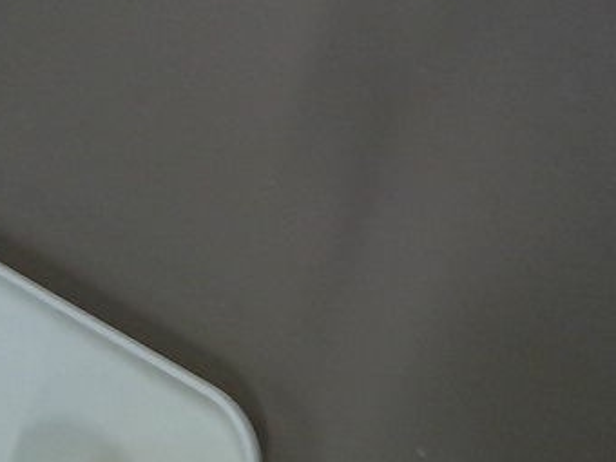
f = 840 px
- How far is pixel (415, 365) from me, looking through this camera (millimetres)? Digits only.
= 299
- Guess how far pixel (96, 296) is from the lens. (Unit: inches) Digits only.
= 13.8
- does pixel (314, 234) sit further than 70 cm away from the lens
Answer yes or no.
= no
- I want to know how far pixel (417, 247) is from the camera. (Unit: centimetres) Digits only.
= 30.1
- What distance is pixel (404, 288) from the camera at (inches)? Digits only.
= 11.9
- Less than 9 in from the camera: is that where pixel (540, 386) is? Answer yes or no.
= no
